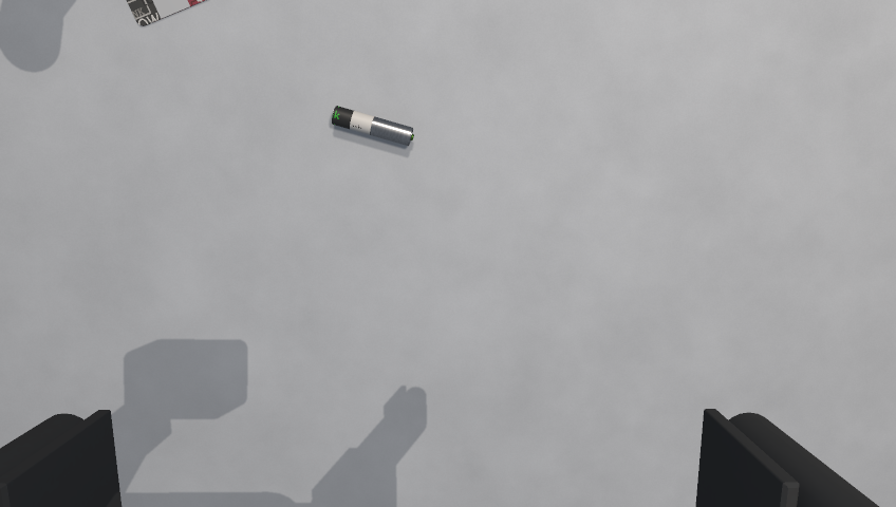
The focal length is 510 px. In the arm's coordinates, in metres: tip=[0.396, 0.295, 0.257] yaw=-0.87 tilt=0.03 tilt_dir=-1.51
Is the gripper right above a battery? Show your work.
Battery: at (372, 126)
Where the gripper would land: (425, 257)
Gap right in the image ≈ -0.028 m
Gap up in the image ≈ 0.076 m
Image right, in the arm's axes = (cos(yaw), sin(yaw)) = (cos(-0.87), sin(-0.87)) = (0.645, -0.764)
Image up, in the arm's axes = (-sin(yaw), cos(yaw)) = (0.764, 0.645)
Move = gap right × image right + gap up × image up = -0.028 × (0.645, -0.764) + 0.076 × (0.764, 0.645) = (0.040, 0.070) m
New position = tip + move = (0.396, 0.295) + (0.040, 0.070) = (0.436, 0.365) m
Length of the move = √(0.040² + 0.070²) = 0.081 m
Lined up (within 0.02 m)? 0.081 ≥ 0.02, so no
